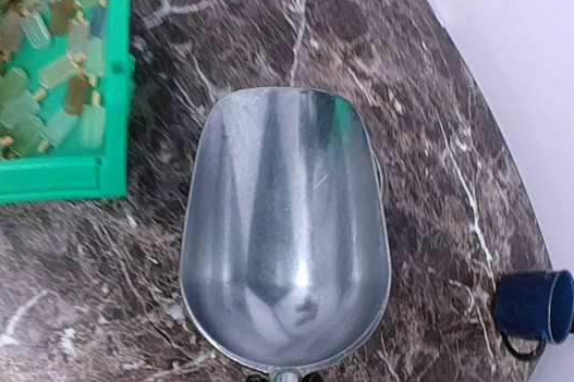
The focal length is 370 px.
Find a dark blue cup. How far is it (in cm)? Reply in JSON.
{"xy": [535, 303], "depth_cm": 34.2}
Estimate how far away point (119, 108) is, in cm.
16.8
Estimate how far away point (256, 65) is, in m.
0.299
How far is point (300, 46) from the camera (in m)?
0.322
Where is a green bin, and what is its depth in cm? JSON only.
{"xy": [72, 172], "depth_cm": 17.9}
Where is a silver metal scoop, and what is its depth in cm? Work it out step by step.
Pixel: (285, 268)
Edge pixels: (181, 274), (389, 274)
Apparent size = 389 - 181 = 208 px
Physical size ≈ 5.5 cm
Distance = focal length × physical size / apparent size = 370 × 5.5 / 208 = 9.8 cm
